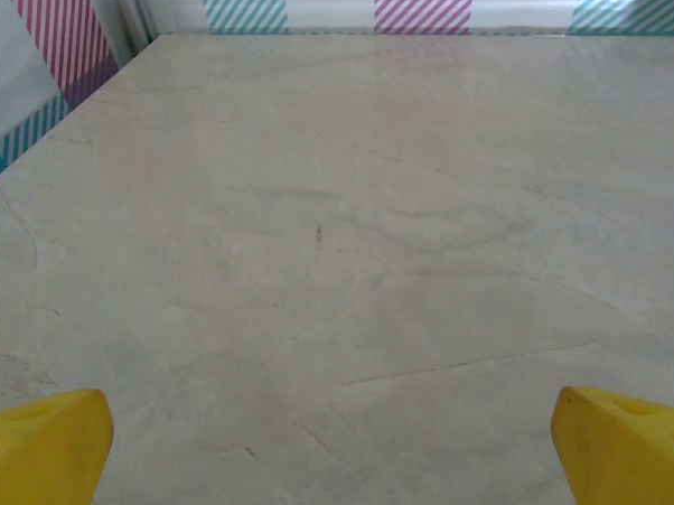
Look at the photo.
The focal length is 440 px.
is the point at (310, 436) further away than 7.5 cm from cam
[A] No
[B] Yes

[B]

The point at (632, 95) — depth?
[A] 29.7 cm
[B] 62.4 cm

[A]

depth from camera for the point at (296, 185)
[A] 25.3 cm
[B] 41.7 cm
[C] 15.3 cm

[A]

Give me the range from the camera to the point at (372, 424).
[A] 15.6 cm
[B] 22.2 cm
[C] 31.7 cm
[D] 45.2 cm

[A]

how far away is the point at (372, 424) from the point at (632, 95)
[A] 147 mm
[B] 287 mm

[B]

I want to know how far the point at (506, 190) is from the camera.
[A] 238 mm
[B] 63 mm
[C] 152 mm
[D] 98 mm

[A]

